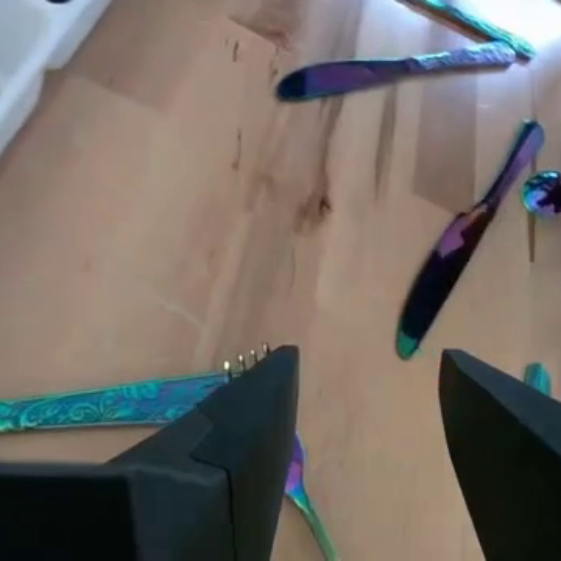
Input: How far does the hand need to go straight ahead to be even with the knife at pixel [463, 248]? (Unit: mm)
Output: 181mm from the fingertips.
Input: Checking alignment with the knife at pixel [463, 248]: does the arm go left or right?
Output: Looks like right.
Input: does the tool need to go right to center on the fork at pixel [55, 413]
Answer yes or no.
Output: No
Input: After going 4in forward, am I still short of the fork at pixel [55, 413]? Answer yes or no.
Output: No
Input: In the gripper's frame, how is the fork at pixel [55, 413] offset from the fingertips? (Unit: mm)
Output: The gripper should go 100mm left, 41mm down and 45mm forward.
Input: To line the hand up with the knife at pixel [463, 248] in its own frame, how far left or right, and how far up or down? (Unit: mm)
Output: The gripper should go 68mm right and 23mm down.
